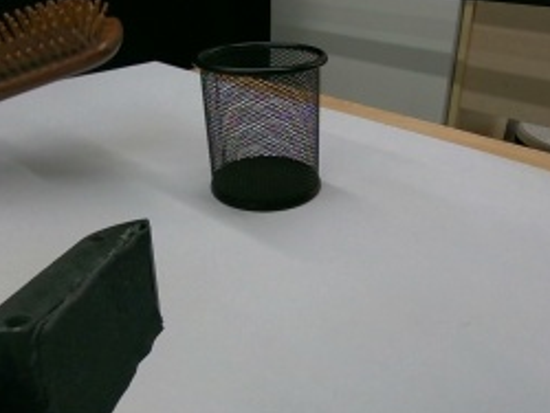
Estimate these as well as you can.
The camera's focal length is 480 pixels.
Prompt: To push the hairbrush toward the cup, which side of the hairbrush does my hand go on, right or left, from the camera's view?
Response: Left.

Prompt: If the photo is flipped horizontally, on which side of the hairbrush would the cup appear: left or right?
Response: Left.

